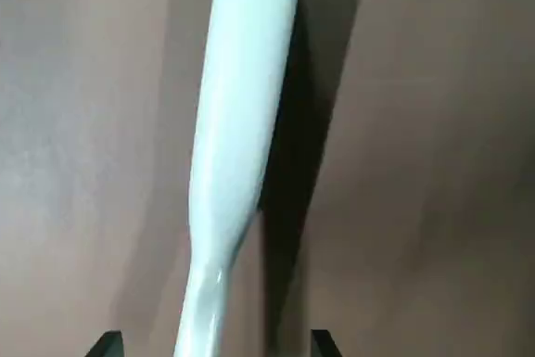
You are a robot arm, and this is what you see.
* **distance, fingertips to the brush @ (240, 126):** 96 mm.
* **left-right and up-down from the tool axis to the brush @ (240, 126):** 9 mm right, 93 mm up.
